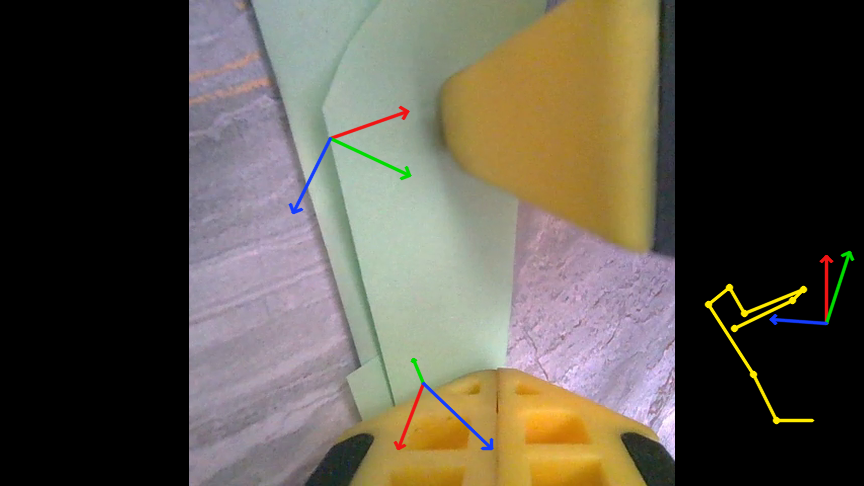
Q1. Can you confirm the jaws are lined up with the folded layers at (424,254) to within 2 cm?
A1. No.

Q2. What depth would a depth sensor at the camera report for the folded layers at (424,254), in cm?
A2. 7.9 cm.

